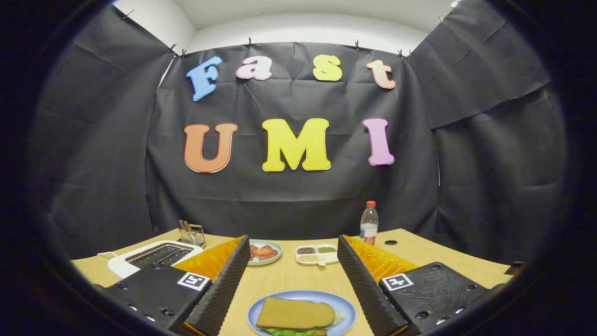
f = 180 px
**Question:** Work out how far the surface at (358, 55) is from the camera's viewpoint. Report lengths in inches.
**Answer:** The camera sees the surface at (358, 55) at a depth of 39.8 inches.

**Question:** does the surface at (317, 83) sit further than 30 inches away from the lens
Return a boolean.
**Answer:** True

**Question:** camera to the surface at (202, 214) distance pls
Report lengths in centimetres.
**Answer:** Measured from the camera, the surface at (202, 214) is 84.8 centimetres away.

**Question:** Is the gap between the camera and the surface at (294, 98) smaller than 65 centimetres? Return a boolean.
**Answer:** False

